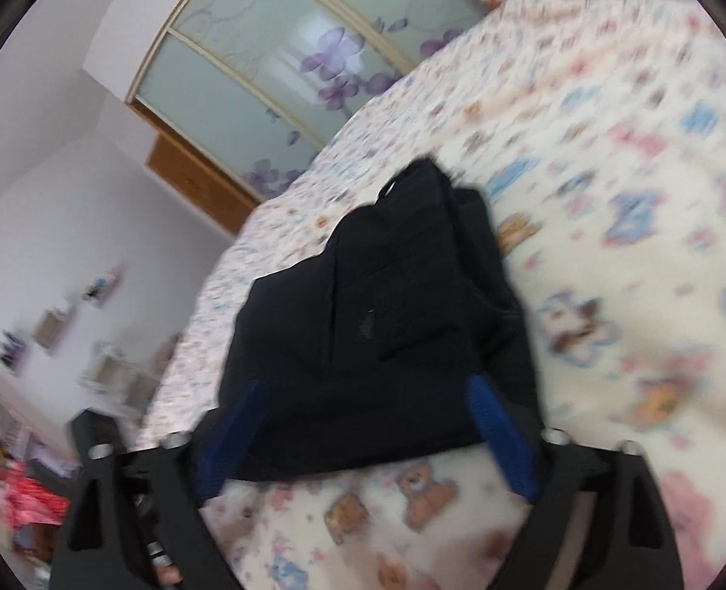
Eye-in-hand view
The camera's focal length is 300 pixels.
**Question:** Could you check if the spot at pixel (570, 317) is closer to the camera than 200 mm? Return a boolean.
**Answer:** true

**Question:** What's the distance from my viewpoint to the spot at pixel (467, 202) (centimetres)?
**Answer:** 19.0 cm from the camera.

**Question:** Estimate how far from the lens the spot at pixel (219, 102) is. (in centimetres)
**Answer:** The depth is 175.5 cm.

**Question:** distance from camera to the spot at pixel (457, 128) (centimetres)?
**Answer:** Approximately 31.6 cm.

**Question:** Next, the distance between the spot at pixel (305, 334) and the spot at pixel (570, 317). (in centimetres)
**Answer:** Roughly 17.8 cm.

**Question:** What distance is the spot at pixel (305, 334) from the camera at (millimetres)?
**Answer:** 222 mm.

